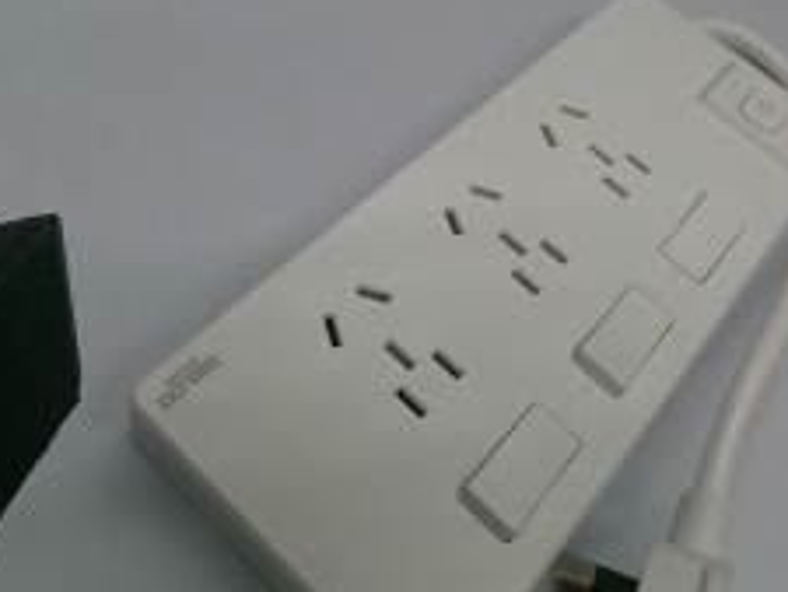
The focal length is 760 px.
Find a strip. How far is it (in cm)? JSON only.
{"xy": [485, 324], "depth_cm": 17.9}
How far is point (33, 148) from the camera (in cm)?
20.6
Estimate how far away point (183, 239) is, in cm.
20.2
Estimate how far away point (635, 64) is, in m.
0.237
